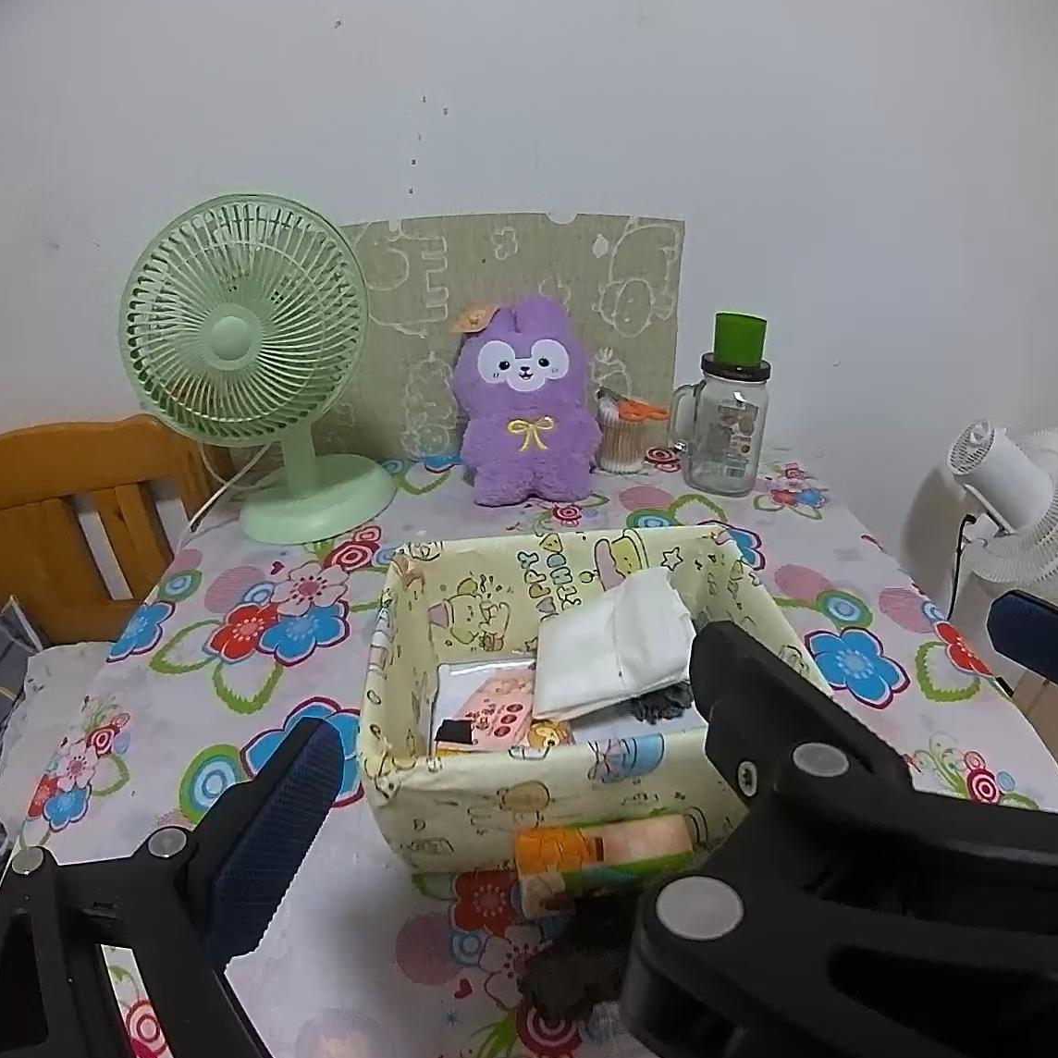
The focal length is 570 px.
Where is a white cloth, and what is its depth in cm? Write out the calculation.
Location: (623, 645)
Edge pixels: (537, 668), (690, 616)
Apparent size = √((690 − 537)² + (668 − 616)²) = 162 px
Actual size ≈ 8.6 cm
Depth = focal length × actual size ÷ apparent size = 570 × 8.6 ÷ 162 = 30.3 cm
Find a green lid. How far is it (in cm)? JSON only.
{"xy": [736, 333], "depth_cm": 50.2}
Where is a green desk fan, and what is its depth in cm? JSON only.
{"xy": [248, 303], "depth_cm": 34.5}
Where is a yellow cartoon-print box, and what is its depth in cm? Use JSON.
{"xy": [459, 600], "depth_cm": 32.8}
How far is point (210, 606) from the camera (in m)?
0.418
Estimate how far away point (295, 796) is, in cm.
8.6
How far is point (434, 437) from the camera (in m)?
0.660
